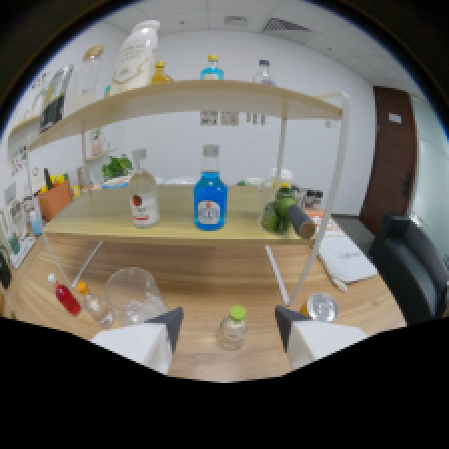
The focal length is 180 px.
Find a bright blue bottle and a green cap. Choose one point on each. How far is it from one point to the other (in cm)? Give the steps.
Bright blue bottle: at (211, 193), depth ≈ 19.2 cm
Green cap: at (235, 313), depth ≈ 18.1 cm
Gap in the image plane ≈ 13.9 cm
Depth gap = 19.2 - 18.1 = 1.1 cm
Distance = sqrt(gap in the image plane^2 + depth gap^2) = sqrt(13.9^2 + 1.1^2) = 13.9 cm
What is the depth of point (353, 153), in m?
1.83
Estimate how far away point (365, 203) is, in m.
2.18
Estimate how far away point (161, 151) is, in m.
1.78
